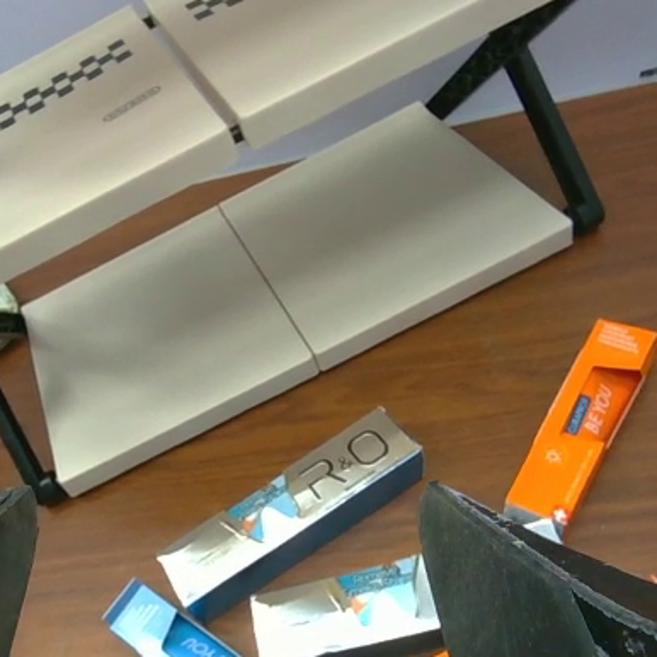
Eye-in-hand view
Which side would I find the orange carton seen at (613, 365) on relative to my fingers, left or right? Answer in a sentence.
To grasp the orange carton seen at (613, 365), the jaws have to slide right.
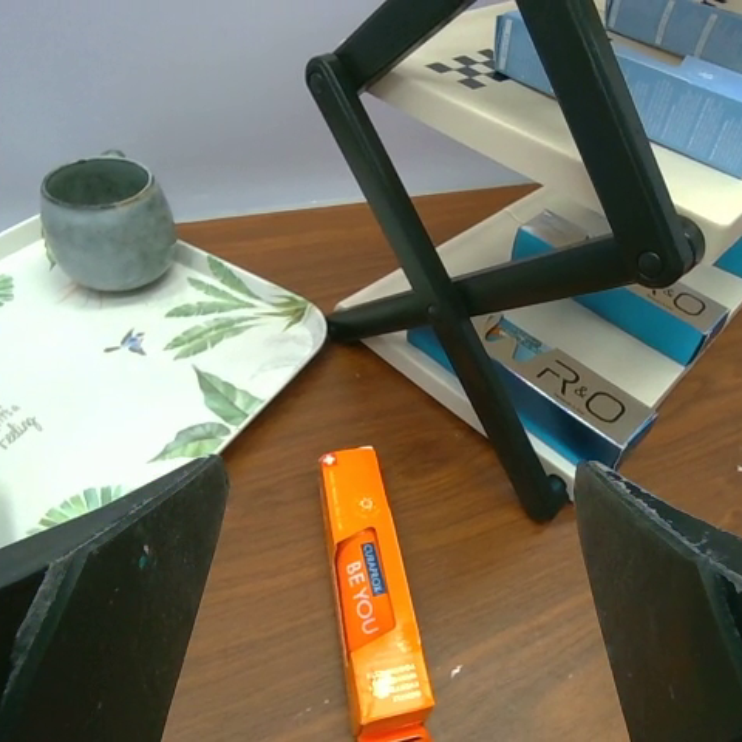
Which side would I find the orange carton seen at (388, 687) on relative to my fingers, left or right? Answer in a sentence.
To grasp the orange carton seen at (388, 687), the jaws have to slide left.
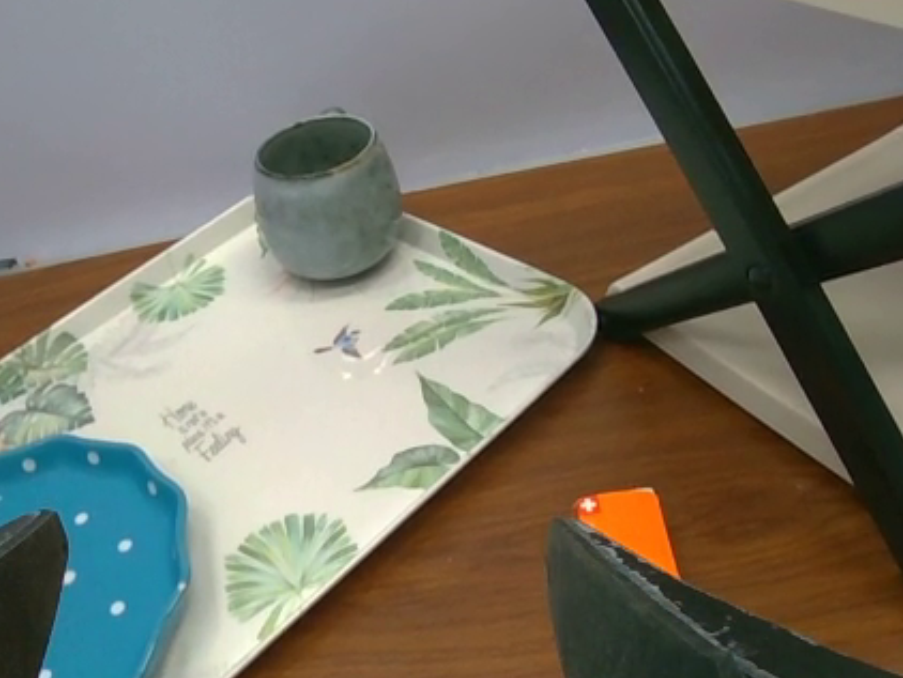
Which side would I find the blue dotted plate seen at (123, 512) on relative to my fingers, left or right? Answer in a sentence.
To grasp the blue dotted plate seen at (123, 512), the jaws have to slide left.
